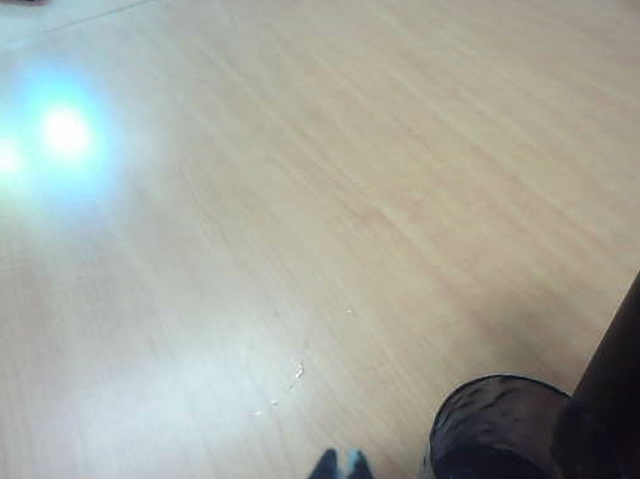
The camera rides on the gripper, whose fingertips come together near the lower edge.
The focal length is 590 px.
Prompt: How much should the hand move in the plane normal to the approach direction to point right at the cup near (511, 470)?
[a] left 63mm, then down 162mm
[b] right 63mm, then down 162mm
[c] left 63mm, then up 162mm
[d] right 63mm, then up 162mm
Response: b

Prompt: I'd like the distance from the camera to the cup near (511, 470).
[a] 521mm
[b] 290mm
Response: b

